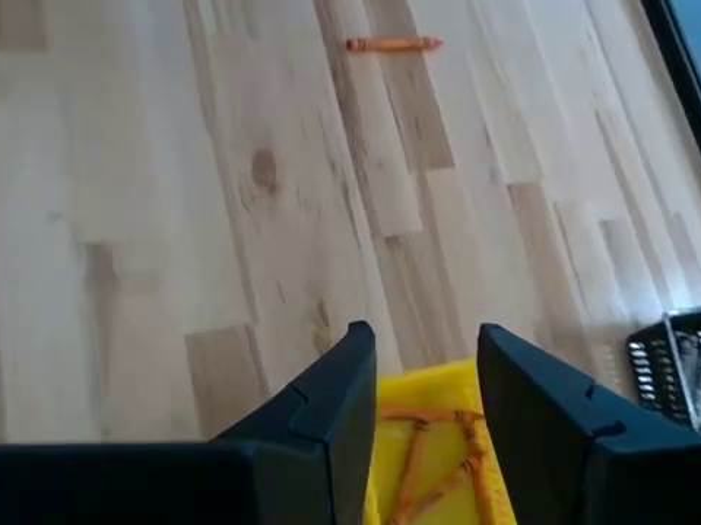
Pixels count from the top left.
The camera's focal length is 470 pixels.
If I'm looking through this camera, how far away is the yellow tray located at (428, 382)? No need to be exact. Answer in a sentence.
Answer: It's about 29 centimetres away.
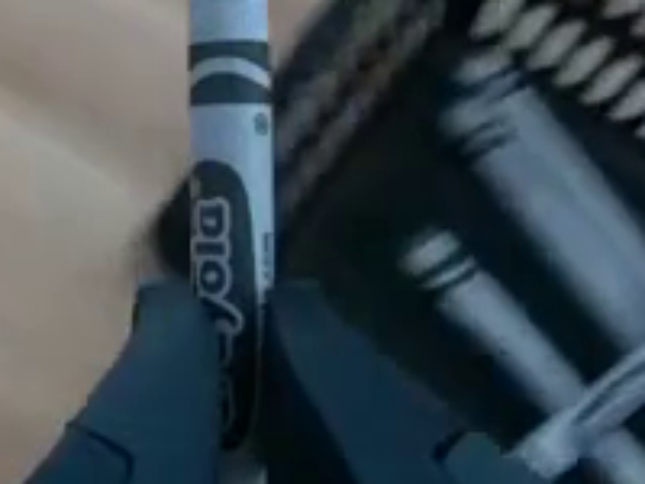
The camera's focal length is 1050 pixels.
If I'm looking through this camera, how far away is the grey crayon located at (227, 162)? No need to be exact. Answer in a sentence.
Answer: It's about 10 centimetres away.
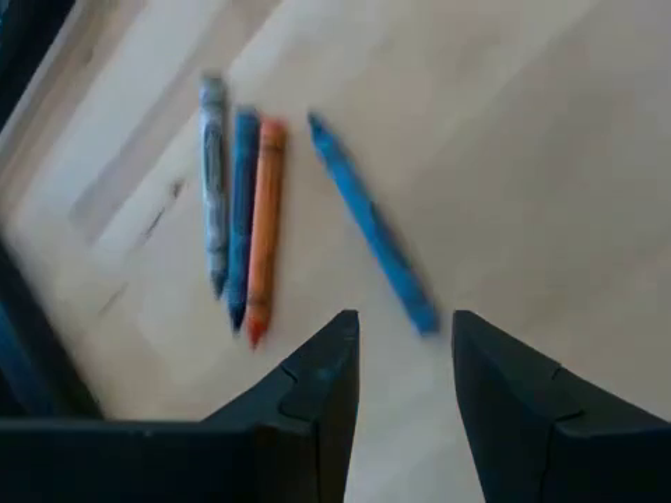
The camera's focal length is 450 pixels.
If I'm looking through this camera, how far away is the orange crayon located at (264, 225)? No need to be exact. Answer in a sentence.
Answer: It's about 18 centimetres away.
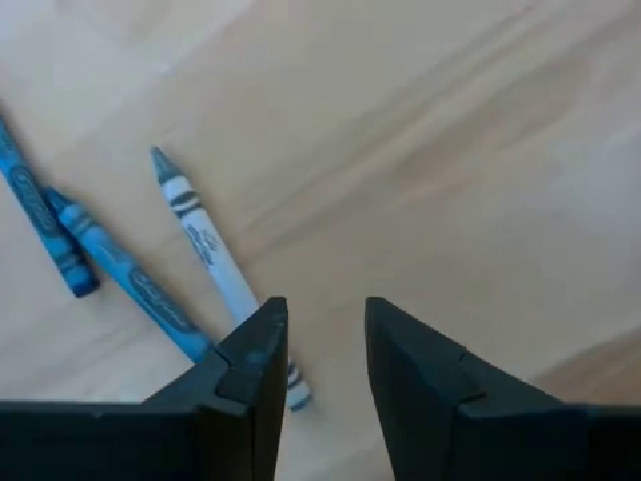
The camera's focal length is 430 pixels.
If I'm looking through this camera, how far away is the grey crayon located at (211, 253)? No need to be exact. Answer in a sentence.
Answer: It's about 13 centimetres away.
